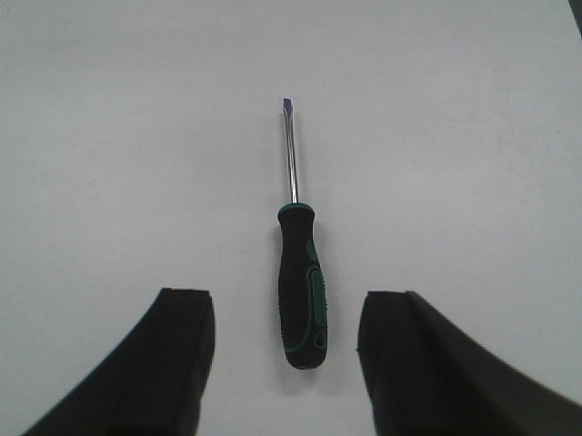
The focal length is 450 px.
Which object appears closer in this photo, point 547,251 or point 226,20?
point 547,251

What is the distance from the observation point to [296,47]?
396 mm

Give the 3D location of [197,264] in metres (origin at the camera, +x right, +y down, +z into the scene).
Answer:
(-0.066, 0.045, 0.323)

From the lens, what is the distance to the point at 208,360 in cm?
10.6

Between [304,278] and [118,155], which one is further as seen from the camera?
[118,155]

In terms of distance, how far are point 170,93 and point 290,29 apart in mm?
121

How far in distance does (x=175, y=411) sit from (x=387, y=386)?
0.040 meters

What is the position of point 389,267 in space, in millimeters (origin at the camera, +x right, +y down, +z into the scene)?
(69, 45, 310)

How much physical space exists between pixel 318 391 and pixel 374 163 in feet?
0.548

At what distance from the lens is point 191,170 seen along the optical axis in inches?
13.99

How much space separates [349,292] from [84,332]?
184 mm

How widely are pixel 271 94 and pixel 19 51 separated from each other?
0.252 metres

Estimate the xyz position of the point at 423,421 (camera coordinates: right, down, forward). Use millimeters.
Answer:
(21, 35, 72)

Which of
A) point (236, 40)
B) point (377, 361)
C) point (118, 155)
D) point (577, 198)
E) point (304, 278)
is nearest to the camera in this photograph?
point (377, 361)

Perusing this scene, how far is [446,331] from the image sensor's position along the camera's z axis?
0.089 meters

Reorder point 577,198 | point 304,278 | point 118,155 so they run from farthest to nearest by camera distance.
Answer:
point 118,155 → point 577,198 → point 304,278

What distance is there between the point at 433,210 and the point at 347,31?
7.13 inches

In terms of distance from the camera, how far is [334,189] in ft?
1.109

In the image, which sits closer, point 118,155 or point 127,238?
point 127,238

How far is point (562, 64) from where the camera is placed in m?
0.360

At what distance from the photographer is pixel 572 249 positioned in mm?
302

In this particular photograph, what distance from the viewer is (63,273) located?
33.0cm

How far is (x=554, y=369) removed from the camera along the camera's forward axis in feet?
0.902
